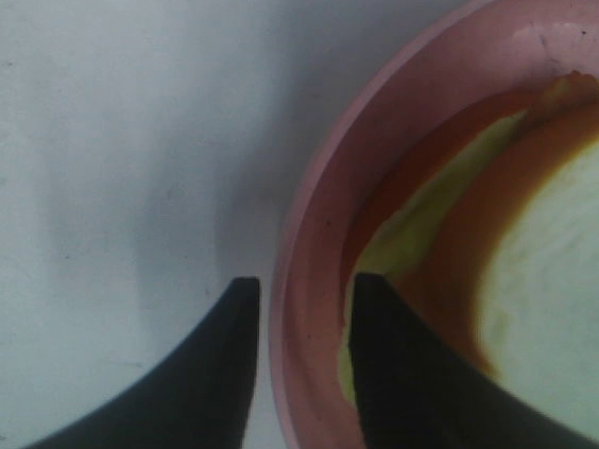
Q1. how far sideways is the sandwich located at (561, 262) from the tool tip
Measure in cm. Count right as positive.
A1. +6.7

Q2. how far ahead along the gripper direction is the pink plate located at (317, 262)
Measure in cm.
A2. 4.1

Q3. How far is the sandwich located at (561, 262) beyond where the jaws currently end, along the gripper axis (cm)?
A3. 2.1

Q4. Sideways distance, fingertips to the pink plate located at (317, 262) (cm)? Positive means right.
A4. +0.4

